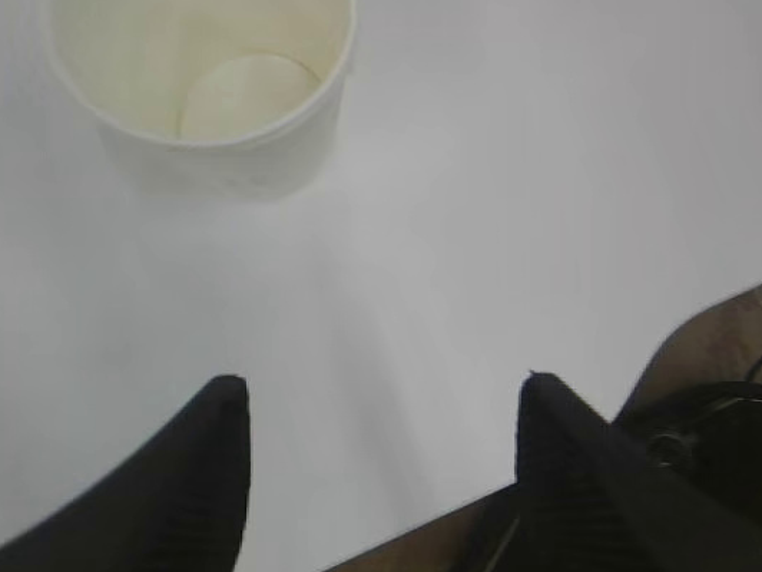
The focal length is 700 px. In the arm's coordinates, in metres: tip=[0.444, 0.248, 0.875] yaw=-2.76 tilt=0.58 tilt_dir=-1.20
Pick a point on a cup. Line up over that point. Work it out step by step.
Cup: pixel (201, 36)
Where the gripper would land: (375, 414)
Offset right in the picture ≈ -0.057 m
Offset up in the picture ≈ 0.118 m
Picture right, in the arm's axes = (cos(yaw), sin(yaw)) = (cos(-2.76), sin(-2.76)) = (-0.928, -0.372)
Picture up, in the arm's axes = (-sin(yaw), cos(yaw)) = (0.372, -0.928)
Move = offset right × picture right + offset up × picture up = -0.057 × (-0.928, -0.372) + 0.118 × (0.372, -0.928) = (0.097, -0.088) m
Goal = tip + move = (0.444, 0.248) + (0.097, -0.088) = (0.541, 0.160) m
Distance to move = √(0.097² + (-0.088)²) = 0.131 m
Lined up to begin with (within 0.02 m)? 0.131 ≥ 0.02, so no
